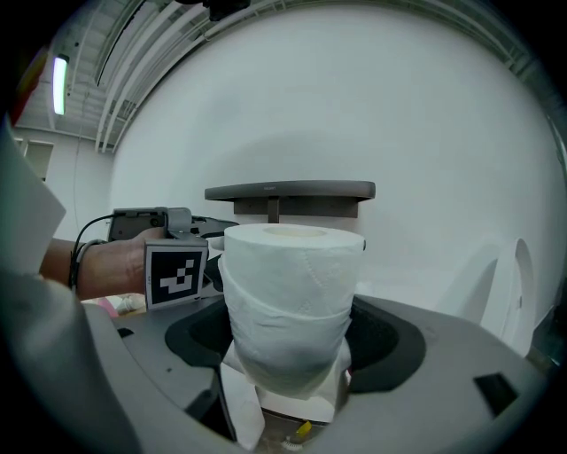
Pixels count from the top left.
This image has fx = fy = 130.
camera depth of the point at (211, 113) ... 34.8 cm
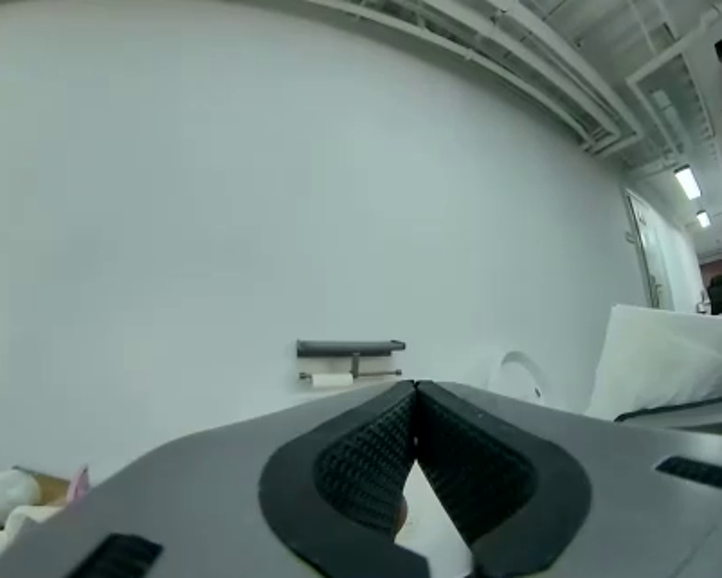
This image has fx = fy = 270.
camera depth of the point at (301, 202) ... 86.7 cm
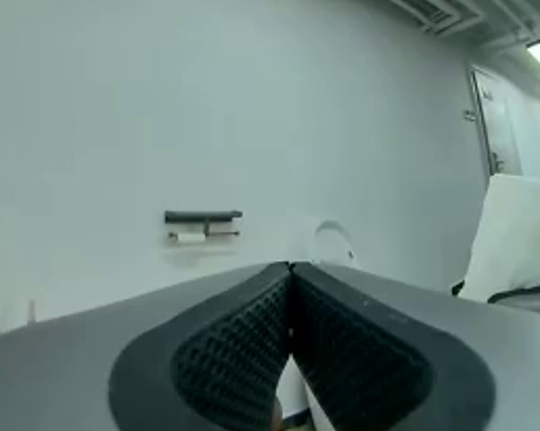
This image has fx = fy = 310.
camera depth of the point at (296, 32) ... 162.0 cm
